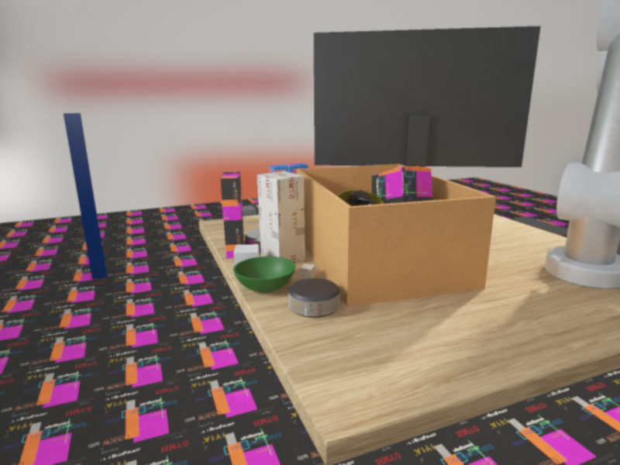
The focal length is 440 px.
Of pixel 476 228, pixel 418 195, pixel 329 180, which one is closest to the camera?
pixel 476 228

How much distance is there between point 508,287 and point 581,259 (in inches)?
5.98

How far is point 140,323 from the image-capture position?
2.518 metres

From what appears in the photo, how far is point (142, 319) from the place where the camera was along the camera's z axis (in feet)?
8.404

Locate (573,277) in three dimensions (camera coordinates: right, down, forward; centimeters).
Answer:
(47.9, 8.1, 79.9)

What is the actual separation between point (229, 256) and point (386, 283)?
372 millimetres

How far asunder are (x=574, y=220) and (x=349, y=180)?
0.480 meters

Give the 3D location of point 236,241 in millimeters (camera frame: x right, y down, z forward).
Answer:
(-157, 19, 939)

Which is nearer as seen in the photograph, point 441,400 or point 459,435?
point 441,400

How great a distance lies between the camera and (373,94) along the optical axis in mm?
1214

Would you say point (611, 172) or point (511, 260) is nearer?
point (611, 172)

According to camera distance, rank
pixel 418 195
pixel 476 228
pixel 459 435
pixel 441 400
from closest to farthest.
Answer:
pixel 441 400 < pixel 476 228 < pixel 418 195 < pixel 459 435

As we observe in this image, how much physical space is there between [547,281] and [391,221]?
0.349 metres

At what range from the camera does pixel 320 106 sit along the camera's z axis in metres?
1.243

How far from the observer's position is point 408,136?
121.0cm

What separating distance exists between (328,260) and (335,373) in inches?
11.41

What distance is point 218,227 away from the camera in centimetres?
117.4

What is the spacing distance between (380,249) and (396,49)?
0.701 m

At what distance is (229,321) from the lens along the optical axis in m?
2.533

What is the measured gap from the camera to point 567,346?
608 mm

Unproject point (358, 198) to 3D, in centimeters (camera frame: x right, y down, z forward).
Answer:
(9.6, -6.7, 86.6)

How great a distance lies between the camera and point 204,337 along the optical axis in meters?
2.366

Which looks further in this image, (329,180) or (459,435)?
(459,435)
